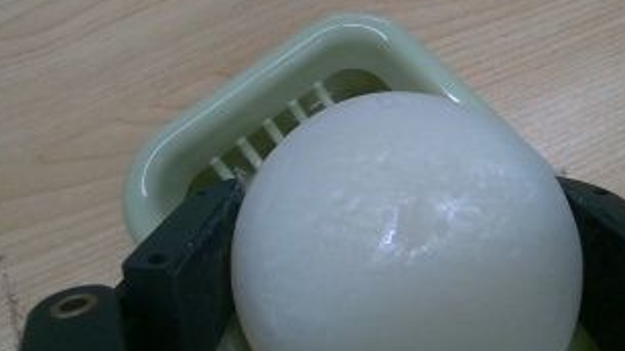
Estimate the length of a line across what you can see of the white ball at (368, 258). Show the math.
Physical span ≈ 6.1 cm
Edges: (234, 258), (581, 258)
Span in the image = 581 − 234 = 347 px
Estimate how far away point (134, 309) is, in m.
0.066
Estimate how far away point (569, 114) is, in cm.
14.1
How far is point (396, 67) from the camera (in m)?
0.119
